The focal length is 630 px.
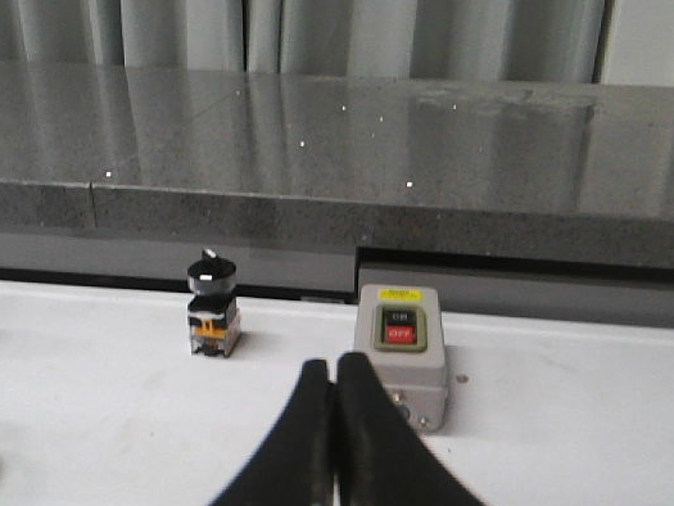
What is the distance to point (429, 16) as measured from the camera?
108.2 centimetres

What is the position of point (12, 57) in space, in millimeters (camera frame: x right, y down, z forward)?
(-622, -375, 1202)

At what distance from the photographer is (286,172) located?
1.871 feet

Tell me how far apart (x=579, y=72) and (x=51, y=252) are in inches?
34.86

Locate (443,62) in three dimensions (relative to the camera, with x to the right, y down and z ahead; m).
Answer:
(0.192, -0.344, 1.134)

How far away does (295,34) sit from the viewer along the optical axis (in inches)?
42.54

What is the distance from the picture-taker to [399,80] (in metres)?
1.061

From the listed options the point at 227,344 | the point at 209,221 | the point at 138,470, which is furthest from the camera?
the point at 209,221

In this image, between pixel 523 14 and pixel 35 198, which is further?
pixel 523 14

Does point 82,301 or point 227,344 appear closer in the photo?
point 227,344

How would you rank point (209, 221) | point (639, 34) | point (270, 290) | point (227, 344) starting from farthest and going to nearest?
point (639, 34) > point (270, 290) > point (209, 221) > point (227, 344)

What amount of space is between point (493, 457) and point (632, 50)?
2.882 feet

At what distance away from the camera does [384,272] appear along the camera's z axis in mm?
539

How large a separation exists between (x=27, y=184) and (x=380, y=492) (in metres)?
0.529

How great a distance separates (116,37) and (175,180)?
2.401ft

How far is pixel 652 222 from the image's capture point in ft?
1.570

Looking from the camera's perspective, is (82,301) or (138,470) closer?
(138,470)

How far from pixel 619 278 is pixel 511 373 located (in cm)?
13.6

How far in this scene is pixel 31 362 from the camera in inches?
18.16

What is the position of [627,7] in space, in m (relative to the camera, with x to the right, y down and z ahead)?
(0.460, -0.390, 1.005)

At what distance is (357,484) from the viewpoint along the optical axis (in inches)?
3.17

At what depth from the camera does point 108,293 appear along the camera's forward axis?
1.829 feet

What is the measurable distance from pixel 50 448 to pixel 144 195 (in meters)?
0.213
